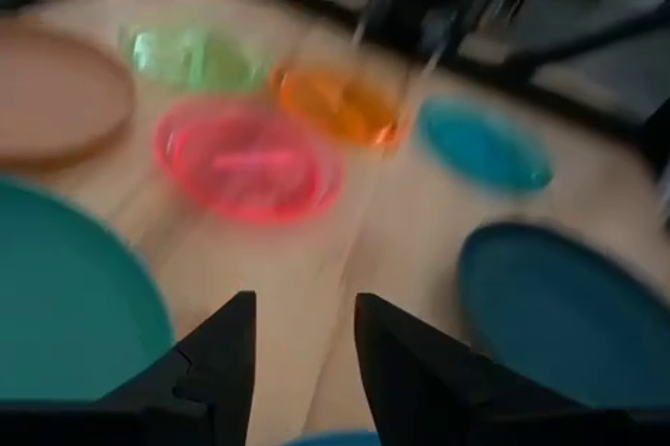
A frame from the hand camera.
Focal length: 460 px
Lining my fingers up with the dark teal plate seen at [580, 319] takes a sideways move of 9.2 inches to the right.
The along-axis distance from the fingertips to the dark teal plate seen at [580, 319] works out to 8.7 inches.
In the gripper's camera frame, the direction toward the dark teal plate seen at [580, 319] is down.
